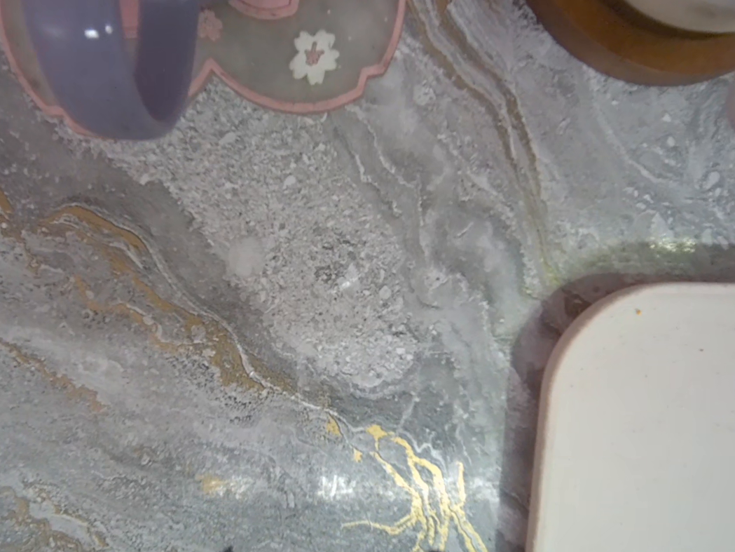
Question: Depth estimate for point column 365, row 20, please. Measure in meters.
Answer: 0.146

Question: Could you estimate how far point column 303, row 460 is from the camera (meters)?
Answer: 0.160

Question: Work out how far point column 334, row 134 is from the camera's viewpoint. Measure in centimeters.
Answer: 15.0

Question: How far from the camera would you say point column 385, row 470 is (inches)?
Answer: 6.4

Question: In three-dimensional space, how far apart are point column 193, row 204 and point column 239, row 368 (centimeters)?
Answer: 5.2

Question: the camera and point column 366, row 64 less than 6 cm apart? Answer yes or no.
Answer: No

